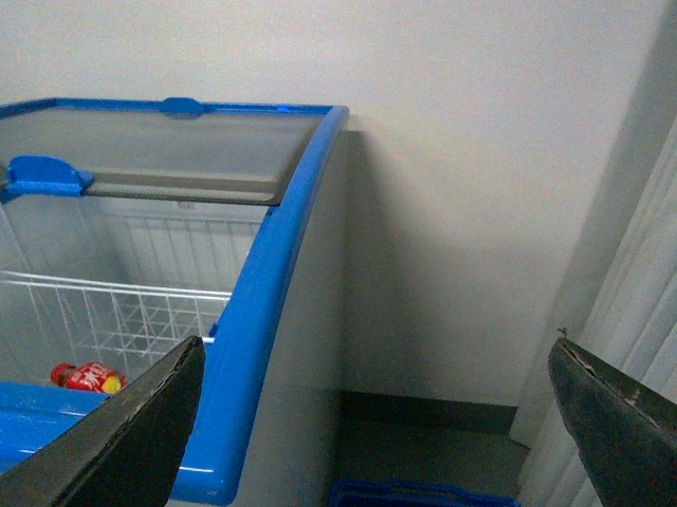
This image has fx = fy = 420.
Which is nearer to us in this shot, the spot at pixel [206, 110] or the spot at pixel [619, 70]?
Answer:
spot at pixel [619, 70]
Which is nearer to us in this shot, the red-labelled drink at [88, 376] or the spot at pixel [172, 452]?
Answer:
spot at pixel [172, 452]
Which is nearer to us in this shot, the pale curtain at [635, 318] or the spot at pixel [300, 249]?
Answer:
spot at pixel [300, 249]
